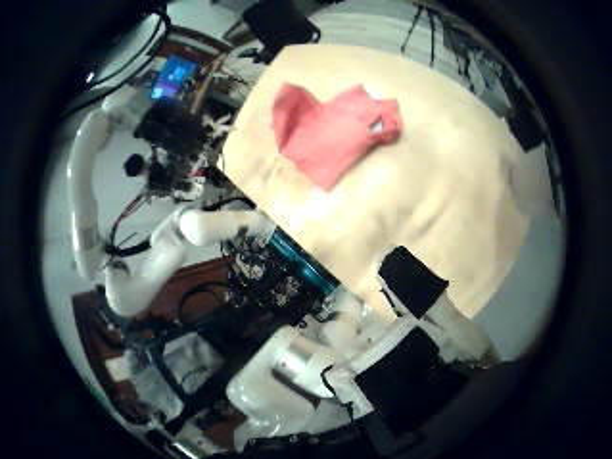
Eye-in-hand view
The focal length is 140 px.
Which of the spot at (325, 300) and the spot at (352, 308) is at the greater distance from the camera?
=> The spot at (325, 300).
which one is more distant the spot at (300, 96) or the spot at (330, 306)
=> The spot at (330, 306).
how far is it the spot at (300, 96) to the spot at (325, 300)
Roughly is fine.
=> 65 centimeters.
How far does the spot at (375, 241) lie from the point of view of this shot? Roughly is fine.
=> 37 centimeters.
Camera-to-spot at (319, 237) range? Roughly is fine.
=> 44 centimeters.
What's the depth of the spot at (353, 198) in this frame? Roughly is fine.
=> 38 centimeters.
